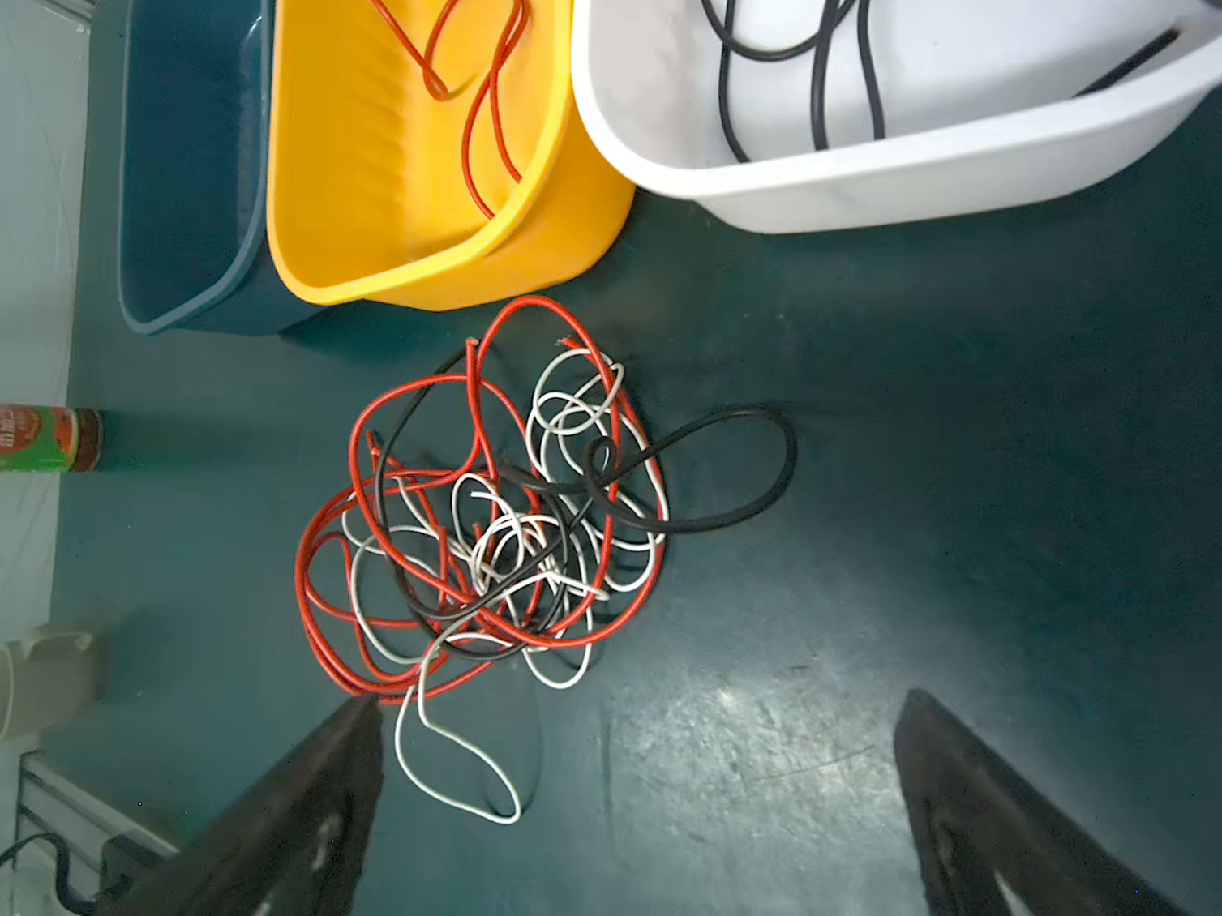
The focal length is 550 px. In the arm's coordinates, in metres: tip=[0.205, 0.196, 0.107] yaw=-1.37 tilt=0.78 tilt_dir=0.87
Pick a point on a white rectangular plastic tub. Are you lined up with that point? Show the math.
White rectangular plastic tub: at (1000, 26)
Spot straight below the gripper: (788, 617)
Offset right in the picture ≈ 0.068 m
Offset up in the picture ≈ 0.168 m
Picture right, in the arm's axes = (cos(yaw), sin(yaw)) = (cos(-1.37), sin(-1.37)) = (0.199, -0.980)
Picture up, in the arm's axes = (-sin(yaw), cos(yaw)) = (0.980, 0.199)
Move = offset right × picture right + offset up × picture up = 0.068 × (0.199, -0.980) + 0.168 × (0.980, 0.199) = (0.178, -0.033) m
Target = tip + move = (0.205, 0.196) + (0.178, -0.033) = (0.383, 0.163) m
Length of the move = √(0.178² + (-0.033)²) = 0.181 m
Lined up (within 0.02 m)? 0.181 ≥ 0.02, so no
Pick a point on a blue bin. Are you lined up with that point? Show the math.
Blue bin: at (195, 262)
Spot straight below the gripper: (788, 617)
Offset right in the picture ≈ -0.359 m
Offset up in the picture ≈ 0.171 m
Picture right, in the arm's axes = (cos(yaw), sin(yaw)) = (cos(-1.37), sin(-1.37)) = (0.199, -0.980)
Picture up, in the arm's axes = (-sin(yaw), cos(yaw)) = (0.980, 0.199)
Move = offset right × picture right + offset up × picture up = -0.359 × (0.199, -0.980) + 0.171 × (0.980, 0.199) = (0.096, 0.386) m
Target = tip + move = (0.205, 0.196) + (0.096, 0.386) = (0.301, 0.582) m
Length of the move = √(0.096² + 0.386²) = 0.398 m
Lined up (within 0.02 m)? 0.398 ≥ 0.02, so no
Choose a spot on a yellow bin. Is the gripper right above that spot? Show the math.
Yellow bin: at (379, 229)
Spot straight below the gripper: (788, 617)
Offset right in the picture ≈ -0.191 m
Offset up in the picture ≈ 0.158 m
Picture right, in the arm's axes = (cos(yaw), sin(yaw)) = (cos(-1.37), sin(-1.37)) = (0.199, -0.980)
Picture up, in the arm's axes = (-sin(yaw), cos(yaw)) = (0.980, 0.199)
Move = offset right × picture right + offset up × picture up = -0.191 × (0.199, -0.980) + 0.158 × (0.980, 0.199) = (0.117, 0.219) m
Target = tip + move = (0.205, 0.196) + (0.117, 0.219) = (0.322, 0.415) m
Length of the move = √(0.117² + 0.219²) = 0.248 m
Lined up (within 0.02 m)? 0.248 ≥ 0.02, so no
